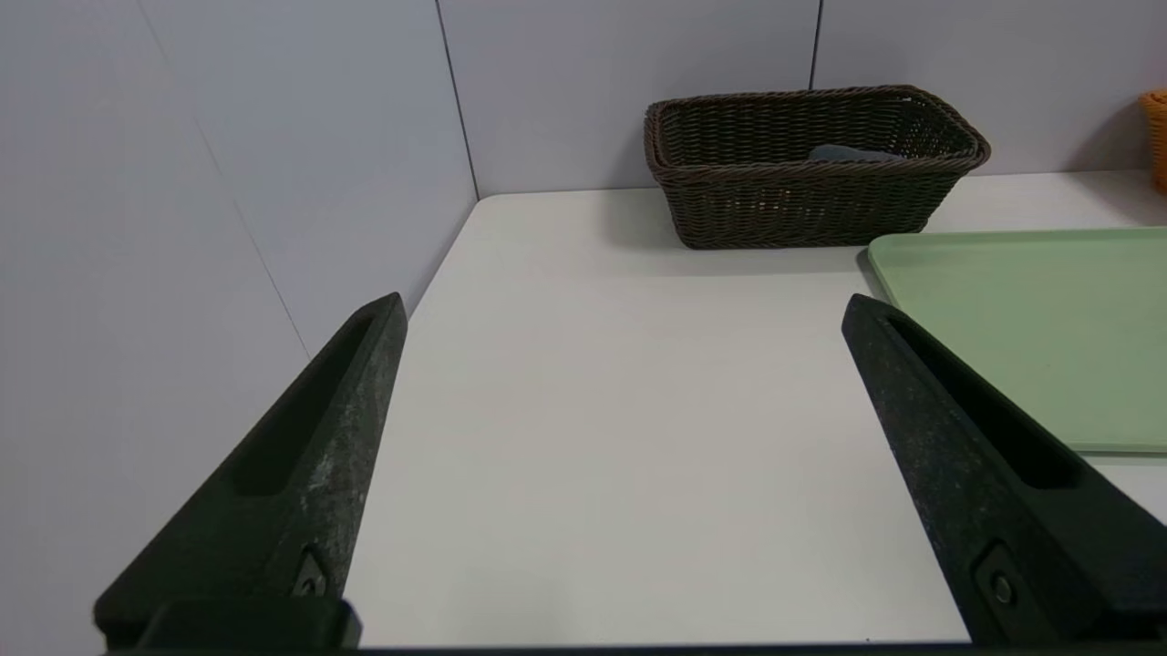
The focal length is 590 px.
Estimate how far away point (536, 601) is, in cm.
31.9
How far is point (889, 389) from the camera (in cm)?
10.5
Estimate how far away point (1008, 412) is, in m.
0.085
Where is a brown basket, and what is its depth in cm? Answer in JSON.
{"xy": [755, 199], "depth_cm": 53.4}
